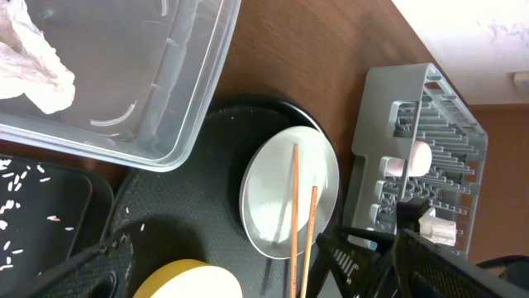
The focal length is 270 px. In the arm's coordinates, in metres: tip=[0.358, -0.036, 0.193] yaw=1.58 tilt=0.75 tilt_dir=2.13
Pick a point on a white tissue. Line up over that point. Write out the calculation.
White tissue: at (35, 75)
Where the gripper would land: (130, 169)
Error right in the picture ~ -0.063 m
Error up in the picture ~ 0.071 m
Picture right, in the arm's axes = (cos(yaw), sin(yaw)) = (cos(1.58), sin(1.58)) = (-0.009, 1.000)
Picture up, in the arm's axes = (-sin(yaw), cos(yaw)) = (-1.000, -0.009)
Move = error right * picture right + error up * picture up = -0.063 * (-0.009, 1.000) + 0.071 * (-1.000, -0.009) = (-0.070, -0.064) m
Target = tip + move = (0.358, -0.036) + (-0.070, -0.064) = (0.288, -0.100) m
Distance to move = sqrt((-0.070)**2 + (-0.064)**2) = 0.095 m
Already lined up (within 0.02 m)? 0.095 >= 0.02, so no
